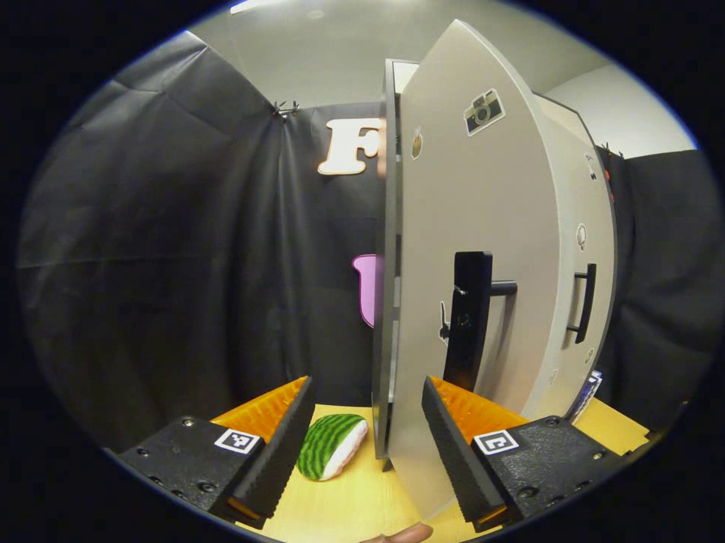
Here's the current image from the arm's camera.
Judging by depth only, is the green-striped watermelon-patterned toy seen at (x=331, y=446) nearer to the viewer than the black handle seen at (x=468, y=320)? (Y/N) N.
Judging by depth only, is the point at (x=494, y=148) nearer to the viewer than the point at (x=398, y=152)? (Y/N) Y.
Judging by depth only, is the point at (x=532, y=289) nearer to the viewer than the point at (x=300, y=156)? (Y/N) Y.
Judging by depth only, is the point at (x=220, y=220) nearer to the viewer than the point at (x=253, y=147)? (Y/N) Y.
